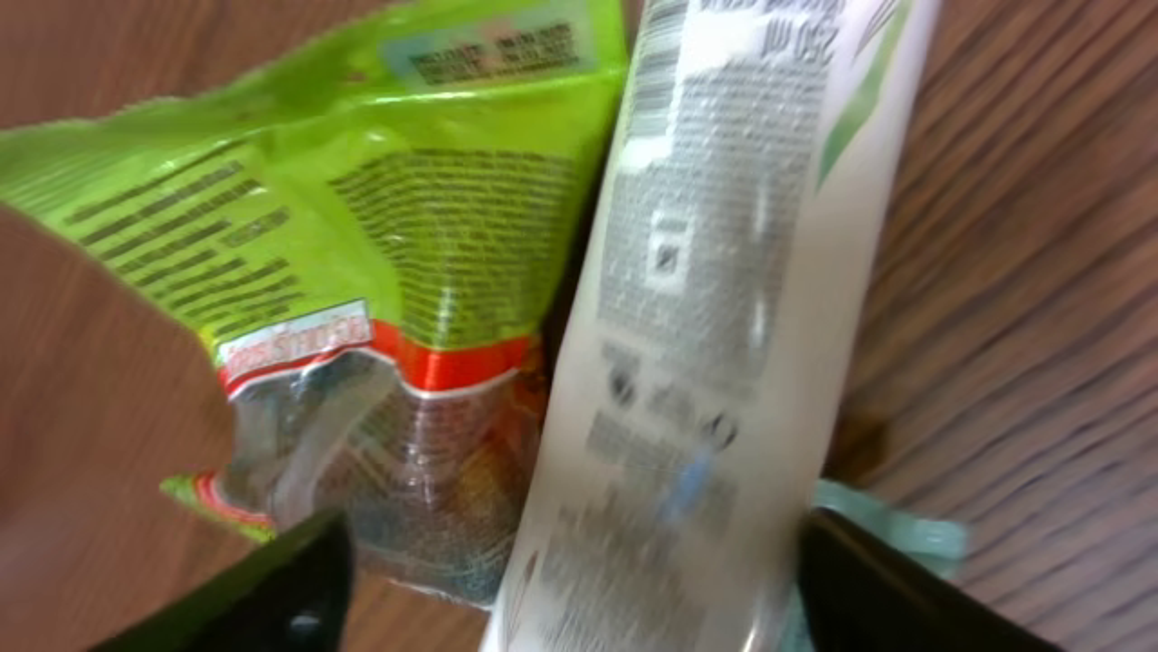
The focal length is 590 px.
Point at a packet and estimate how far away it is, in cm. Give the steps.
Position in the image: (706, 354)
Edges: (578, 292), (848, 360)
Apparent span = √((848 - 578)² + (360 - 292)²) = 278 px
Real span ≈ 5.0 cm
Depth = focal length · real span / apparent span = 590 · 5.0 / 278 = 10.6 cm
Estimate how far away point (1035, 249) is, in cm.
12.3
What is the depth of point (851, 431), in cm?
14.2
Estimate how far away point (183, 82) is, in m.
0.191
